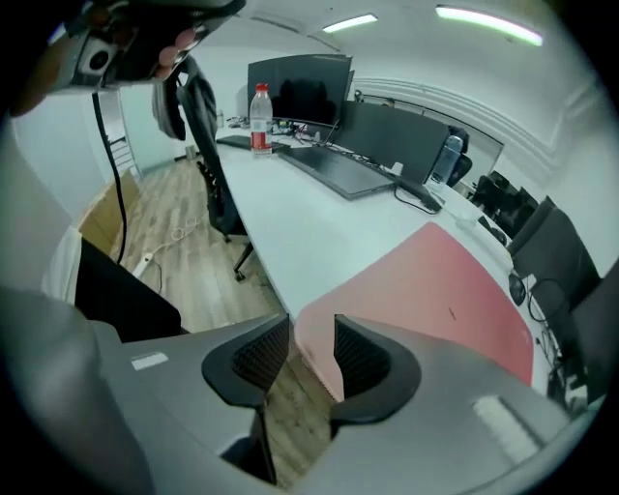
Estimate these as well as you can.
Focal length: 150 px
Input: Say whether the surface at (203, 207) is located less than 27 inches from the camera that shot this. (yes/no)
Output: No.
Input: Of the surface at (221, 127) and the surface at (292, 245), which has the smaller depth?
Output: The surface at (292, 245).
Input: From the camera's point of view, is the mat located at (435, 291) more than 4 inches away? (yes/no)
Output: Yes.
